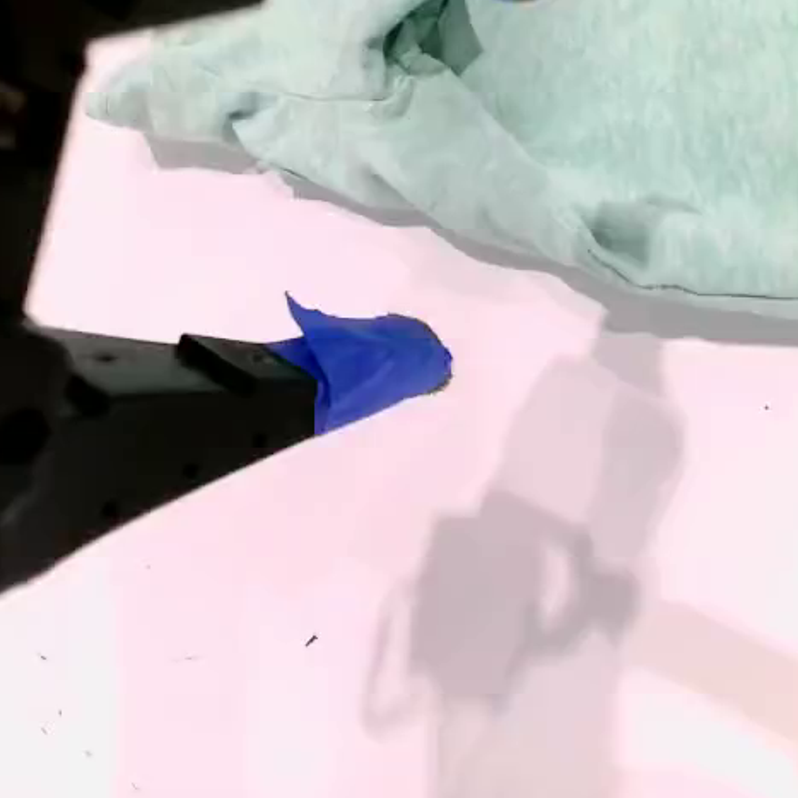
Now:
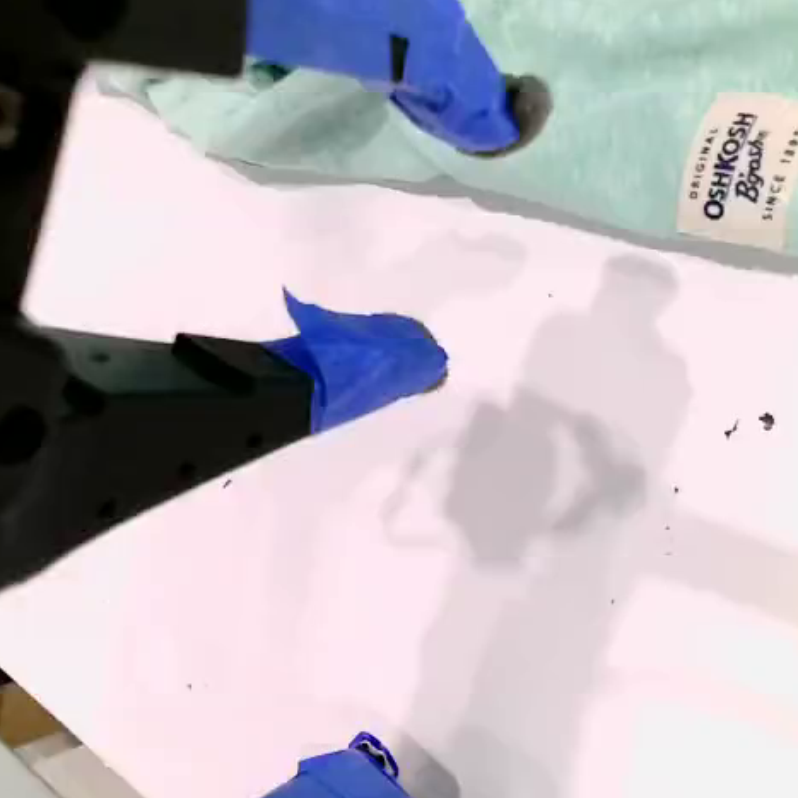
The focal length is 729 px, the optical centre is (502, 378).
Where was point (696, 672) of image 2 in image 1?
out of view
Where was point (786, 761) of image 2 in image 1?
out of view
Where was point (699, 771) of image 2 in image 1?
out of view
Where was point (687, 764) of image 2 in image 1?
out of view
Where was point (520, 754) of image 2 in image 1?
out of view
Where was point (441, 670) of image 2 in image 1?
out of view
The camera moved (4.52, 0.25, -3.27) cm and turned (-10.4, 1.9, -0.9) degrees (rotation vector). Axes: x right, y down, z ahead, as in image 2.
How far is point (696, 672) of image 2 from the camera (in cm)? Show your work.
Same point in image 1: out of view, so can't triangulate
Estimated depth ≈ 16.9 cm
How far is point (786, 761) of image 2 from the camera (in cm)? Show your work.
Same point in image 1: out of view, so can't triangulate
Estimated depth ≈ 15.9 cm
